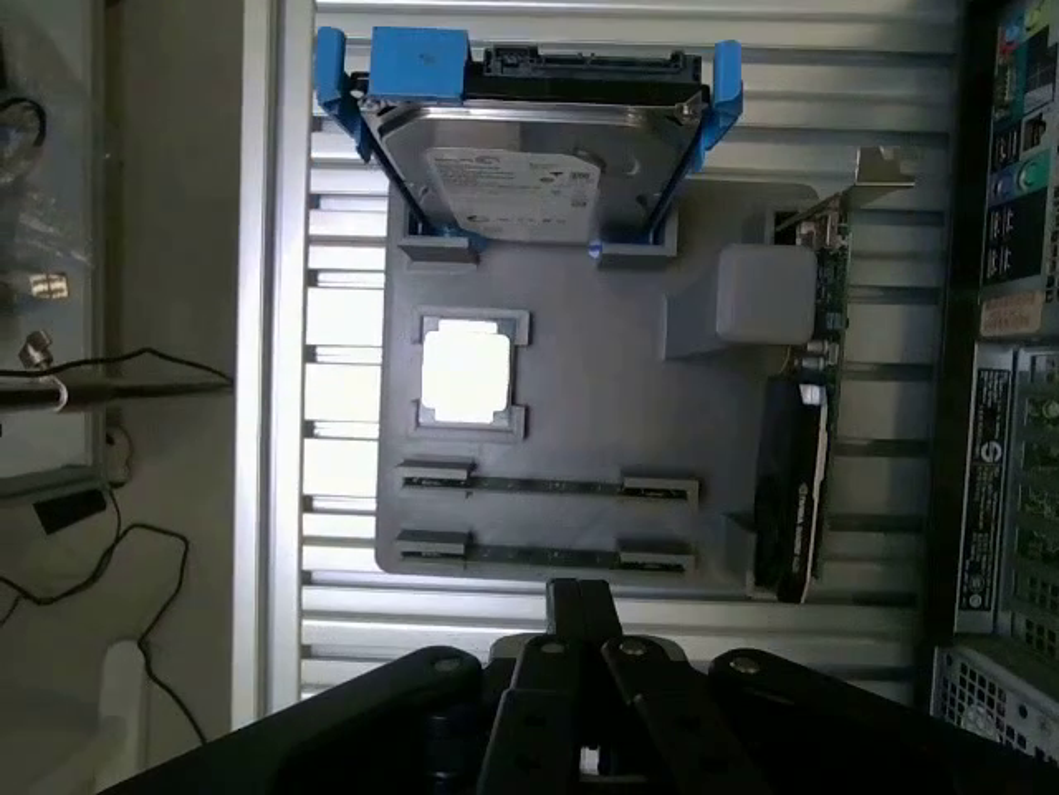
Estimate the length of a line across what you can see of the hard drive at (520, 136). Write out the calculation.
Physical size ≈ 11.1 cm
Endpoints: (347, 129), (710, 145)
Size in pixels = √((710 - 347)² + (145 - 129)²) = 363 px
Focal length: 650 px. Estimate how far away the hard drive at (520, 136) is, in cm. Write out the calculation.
Distance = focal length × physical size / size in pixels = 650 × 11.1 / 363 = 19.9 cm
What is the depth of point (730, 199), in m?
0.325
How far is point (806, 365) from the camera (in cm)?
26.2
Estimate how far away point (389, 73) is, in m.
0.175
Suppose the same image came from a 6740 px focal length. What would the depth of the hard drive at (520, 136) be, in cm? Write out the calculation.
Distance = focal length × physical size / size in pixels = 6740 × 11.1 / 363 = 206.1 cm
